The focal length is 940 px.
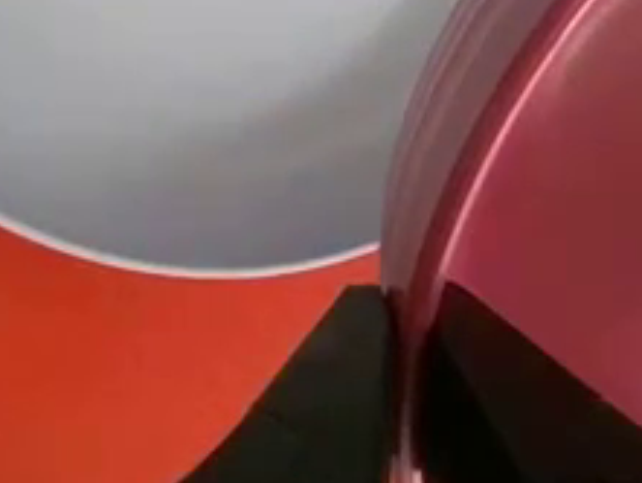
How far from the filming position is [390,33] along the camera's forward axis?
281 millimetres

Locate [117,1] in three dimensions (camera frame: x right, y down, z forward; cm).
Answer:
(-5.4, -6.4, 24.6)

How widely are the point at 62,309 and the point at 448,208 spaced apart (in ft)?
0.610

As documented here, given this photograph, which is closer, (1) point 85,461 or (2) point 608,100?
(2) point 608,100

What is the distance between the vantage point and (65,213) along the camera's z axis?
223mm

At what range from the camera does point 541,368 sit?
8.2 cm

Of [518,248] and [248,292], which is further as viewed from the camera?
[248,292]

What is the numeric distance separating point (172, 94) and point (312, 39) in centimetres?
4.6

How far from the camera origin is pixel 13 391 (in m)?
0.254

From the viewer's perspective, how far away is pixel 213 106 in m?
0.259

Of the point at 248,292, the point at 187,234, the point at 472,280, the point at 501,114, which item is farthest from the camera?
the point at 248,292

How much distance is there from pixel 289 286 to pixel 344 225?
3.9 cm

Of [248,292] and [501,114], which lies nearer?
[501,114]

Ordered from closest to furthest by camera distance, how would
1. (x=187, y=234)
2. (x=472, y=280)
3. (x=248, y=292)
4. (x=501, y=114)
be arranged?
(x=501, y=114) → (x=472, y=280) → (x=187, y=234) → (x=248, y=292)

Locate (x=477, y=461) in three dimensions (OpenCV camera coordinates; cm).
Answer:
(1.2, 1.7, 7.4)

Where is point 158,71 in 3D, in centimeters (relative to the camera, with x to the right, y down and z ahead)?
(-4.4, -4.6, 25.2)

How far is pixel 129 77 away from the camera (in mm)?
248

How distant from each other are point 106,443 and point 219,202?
76mm

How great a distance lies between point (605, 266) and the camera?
0.142 m

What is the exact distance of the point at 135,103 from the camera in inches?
9.80

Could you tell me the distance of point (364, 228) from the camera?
0.254 metres

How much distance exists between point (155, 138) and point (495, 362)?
182 mm

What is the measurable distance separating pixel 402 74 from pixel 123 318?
108 mm
